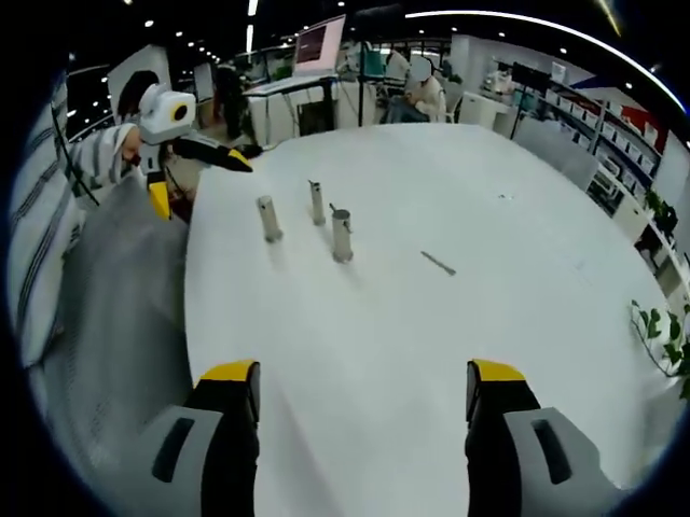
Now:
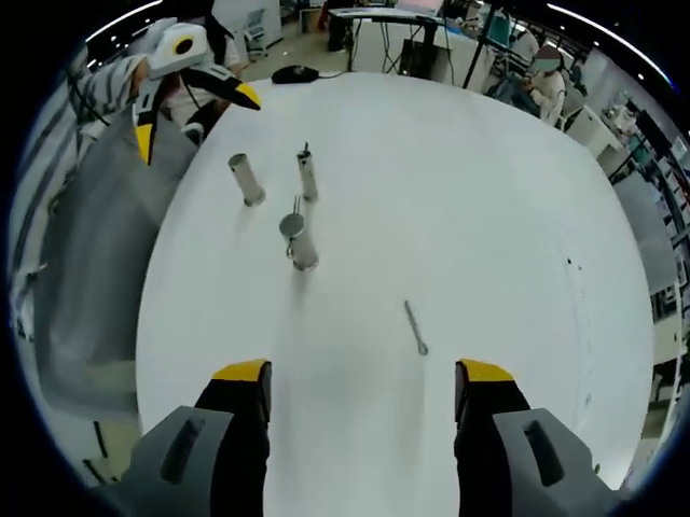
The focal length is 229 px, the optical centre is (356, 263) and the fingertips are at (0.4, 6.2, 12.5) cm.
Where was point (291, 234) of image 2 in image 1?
[343, 218]
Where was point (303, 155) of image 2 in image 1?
[316, 184]
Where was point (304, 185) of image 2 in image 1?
[315, 211]
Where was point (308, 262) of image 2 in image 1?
[347, 257]
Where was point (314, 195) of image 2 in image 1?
[321, 219]
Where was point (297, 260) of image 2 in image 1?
[339, 255]
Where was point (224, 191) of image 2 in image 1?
[241, 242]
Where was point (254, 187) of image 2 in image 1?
[275, 226]
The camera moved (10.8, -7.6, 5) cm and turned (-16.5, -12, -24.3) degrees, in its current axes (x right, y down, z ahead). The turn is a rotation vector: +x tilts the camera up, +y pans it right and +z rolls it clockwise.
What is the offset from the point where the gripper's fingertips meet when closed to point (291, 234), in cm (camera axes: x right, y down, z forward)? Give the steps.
Same point in image 1: (343, 218)
Lens distortion: small
With the camera's turn undone = (343, 218) rotated by (16.5, 12, 24.3) degrees = (429, 153)
Disparity in x = 429 - 291 = 138 px
Pixels from centre = 429 - 356 = 73 px
Depth = (focal length * move right - pixels from centre * move ahead) / disparity = (229 * 10.8 - 73 * 5) / 138 = (2473.2 - 365) / 138 = 2108.2 / 138 = 15.3 cm
Right of the camera = (x - centre x) * depth / focal length = (291 - 356) * 15.3 / 229 = -4.3 cm
Down from the camera = (y - centre y) * depth / focal length = (234 - 263) * 15.3 / 229 = -1.9 cm
Offset = (right, down, depth) - fingertips = (-4.3, -1.9, 15.3) - (0.4, 6.2, 12.5) = (-4.7, -8.1, 2.8) cm
Between the fingers? no
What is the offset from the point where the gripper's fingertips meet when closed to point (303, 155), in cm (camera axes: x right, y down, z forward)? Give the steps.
Same point in image 1: (316, 184)
Lens distortion: small
With the camera's turn undone = (316, 184) rotated by (16.5, 12, 24.3) degrees = (418, 100)
Disparity in x = 418 - 303 = 115 px
Pixels from centre = 418 - 356 = 62 px
Depth = (focal length * move right - pixels from centre * move ahead) / disparity = (229 * 10.8 - 62 * 5) / 115 = (2473.2 - 310) / 115 = 2163.2 / 115 = 18.8 cm
Right of the camera ~ -4.8 cm
Down from the camera ~ -9.8 cm
Offset = (right, down, depth) - fingertips = (-4.8, -9.8, 18.8) - (0.4, 6.2, 12.5) = (-5.2, -16.0, 6.3) cm
Between the fingers? no
